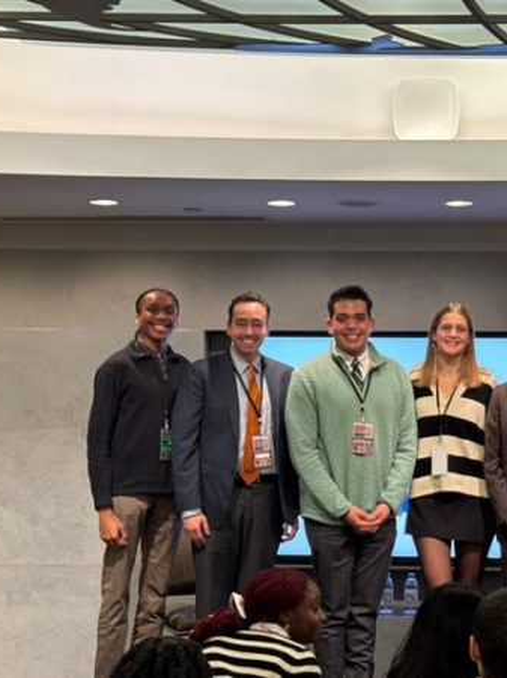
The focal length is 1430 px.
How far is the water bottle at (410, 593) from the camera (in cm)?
797.7
